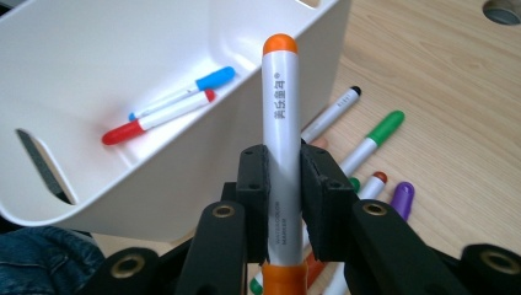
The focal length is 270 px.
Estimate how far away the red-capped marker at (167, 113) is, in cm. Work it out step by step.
True size: about 13.2 cm
Opposite edges: (104, 142), (214, 93)
Apparent size = sqrt((214 - 104)^2 + (142 - 93)^2) = 120 px
Distance = focal length * true size / apparent size = 270 * 13.2 / 120 = 29.7 cm
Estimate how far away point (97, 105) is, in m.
0.278
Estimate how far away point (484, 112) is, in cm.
27.0
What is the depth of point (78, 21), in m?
0.223
